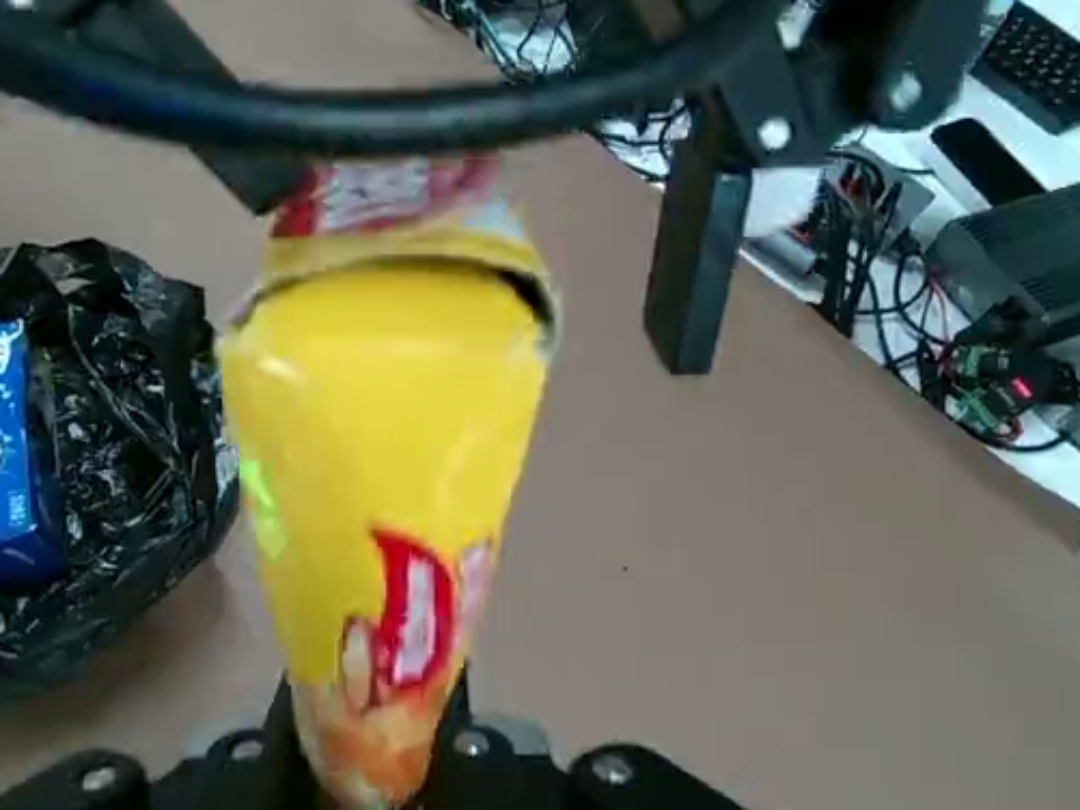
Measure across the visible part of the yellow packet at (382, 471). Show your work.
Physical size ≈ 3.0 cm
Edge pixels: (235, 433), (506, 504)
Apparent size = √((506 - 235)² + (504 - 433)²) = 280 px
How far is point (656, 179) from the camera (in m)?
0.813
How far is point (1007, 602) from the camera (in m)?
0.581
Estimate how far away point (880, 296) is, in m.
0.736
